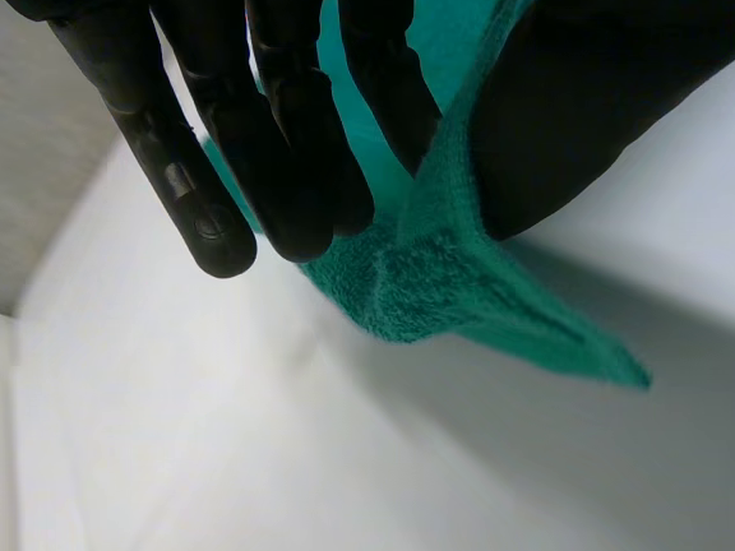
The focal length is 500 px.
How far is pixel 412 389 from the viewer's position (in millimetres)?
196

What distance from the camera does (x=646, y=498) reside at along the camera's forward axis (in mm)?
134

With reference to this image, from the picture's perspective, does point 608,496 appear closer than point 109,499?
Yes

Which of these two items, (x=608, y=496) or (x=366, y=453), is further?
(x=366, y=453)

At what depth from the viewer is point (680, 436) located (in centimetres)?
13.5

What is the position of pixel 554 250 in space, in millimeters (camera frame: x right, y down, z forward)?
(65, -9, 176)

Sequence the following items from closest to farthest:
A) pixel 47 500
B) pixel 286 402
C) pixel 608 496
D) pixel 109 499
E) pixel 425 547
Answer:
pixel 608 496
pixel 425 547
pixel 286 402
pixel 109 499
pixel 47 500

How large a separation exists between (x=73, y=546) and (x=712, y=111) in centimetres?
39.4

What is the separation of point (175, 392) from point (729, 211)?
0.937 feet

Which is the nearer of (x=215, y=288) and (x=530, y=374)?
(x=530, y=374)

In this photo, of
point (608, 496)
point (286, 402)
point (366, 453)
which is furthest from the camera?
point (286, 402)

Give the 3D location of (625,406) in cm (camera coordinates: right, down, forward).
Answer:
(7.4, 3.8, 14.6)

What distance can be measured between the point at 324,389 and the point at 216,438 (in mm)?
76

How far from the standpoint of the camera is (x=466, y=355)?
186 mm

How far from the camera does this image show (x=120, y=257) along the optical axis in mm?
468

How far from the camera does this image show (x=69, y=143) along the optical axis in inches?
25.36

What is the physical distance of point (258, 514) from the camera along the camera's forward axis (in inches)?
8.59

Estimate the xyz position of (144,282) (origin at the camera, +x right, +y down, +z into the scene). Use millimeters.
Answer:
(-182, 6, 403)

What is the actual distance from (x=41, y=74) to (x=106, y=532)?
56.5 cm

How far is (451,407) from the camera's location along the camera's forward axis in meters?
0.181

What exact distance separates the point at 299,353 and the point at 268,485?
6.1 centimetres

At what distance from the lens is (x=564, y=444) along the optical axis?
152mm

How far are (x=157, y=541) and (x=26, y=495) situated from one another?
20.6 cm
